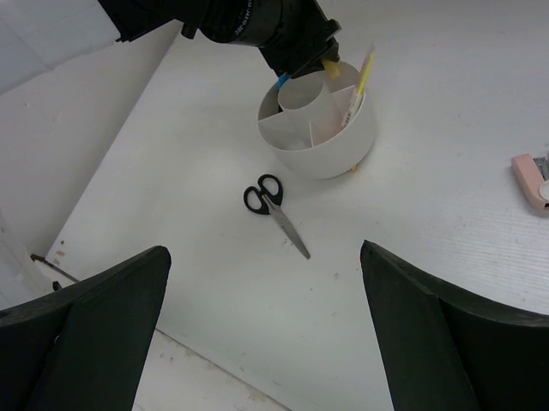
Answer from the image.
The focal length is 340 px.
* **distance camera to the tub near 319,150:** 40.2cm
* **Euclidean the yellow pencil near 364,75–the tub near 319,150:** 9.9cm
* **the table near 264,251 depth value:** 48.1cm
* **the yellow pencil near 364,75 observed depth:** 38.8cm
* **nearer to lens (the spot at pixel 16,28 / the spot at pixel 467,159):** the spot at pixel 16,28
* **the spot at pixel 16,28 → the table near 264,251 length:** 35.4cm
